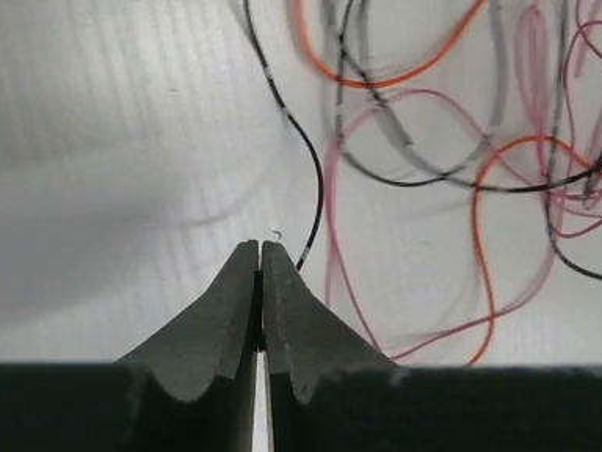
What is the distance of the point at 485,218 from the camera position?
0.773 ft

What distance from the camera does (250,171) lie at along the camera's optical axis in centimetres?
18.7

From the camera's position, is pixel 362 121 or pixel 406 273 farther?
pixel 406 273

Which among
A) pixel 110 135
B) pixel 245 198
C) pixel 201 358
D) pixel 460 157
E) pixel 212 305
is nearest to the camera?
pixel 201 358

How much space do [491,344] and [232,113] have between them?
148 millimetres

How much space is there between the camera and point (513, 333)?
0.850 feet

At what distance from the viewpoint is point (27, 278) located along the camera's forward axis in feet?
0.544

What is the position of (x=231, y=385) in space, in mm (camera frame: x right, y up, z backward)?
(-8, -17, -67)

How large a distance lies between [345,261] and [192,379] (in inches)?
5.68

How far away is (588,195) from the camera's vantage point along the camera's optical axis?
0.258 meters

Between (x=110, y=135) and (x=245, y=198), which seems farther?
(x=245, y=198)

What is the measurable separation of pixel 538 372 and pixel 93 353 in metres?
0.168

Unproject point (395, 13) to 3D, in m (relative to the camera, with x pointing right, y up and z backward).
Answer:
(0.030, 0.069, -0.196)

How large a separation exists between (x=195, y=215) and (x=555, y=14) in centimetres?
15.3

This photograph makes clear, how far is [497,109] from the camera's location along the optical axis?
22.5cm

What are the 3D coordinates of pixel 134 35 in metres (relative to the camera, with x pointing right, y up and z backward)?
(-0.047, 0.052, -0.161)

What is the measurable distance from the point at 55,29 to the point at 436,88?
12.5cm

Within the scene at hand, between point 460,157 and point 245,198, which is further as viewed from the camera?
point 460,157

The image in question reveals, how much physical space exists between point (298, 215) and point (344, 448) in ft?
0.556

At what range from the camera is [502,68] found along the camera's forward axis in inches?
8.69

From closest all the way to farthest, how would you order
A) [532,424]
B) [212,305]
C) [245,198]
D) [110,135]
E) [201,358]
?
[532,424] → [201,358] → [212,305] → [110,135] → [245,198]

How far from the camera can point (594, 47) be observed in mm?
238

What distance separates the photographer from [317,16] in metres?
0.184
